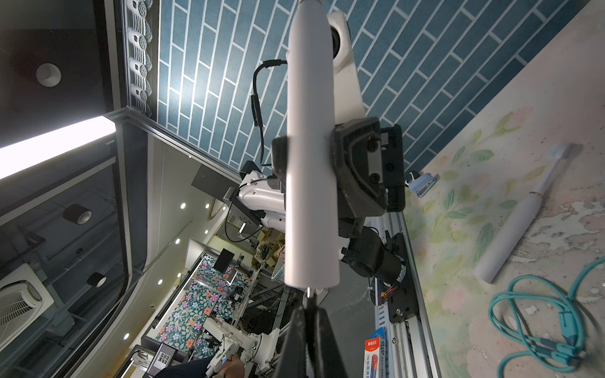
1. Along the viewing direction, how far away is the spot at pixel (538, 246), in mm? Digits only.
280
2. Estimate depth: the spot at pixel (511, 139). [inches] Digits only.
15.5
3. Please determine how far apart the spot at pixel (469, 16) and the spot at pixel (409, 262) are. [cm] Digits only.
51.2
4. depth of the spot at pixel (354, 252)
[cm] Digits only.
43.6
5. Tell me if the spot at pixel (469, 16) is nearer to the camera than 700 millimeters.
Yes
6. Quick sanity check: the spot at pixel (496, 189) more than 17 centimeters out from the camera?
Yes
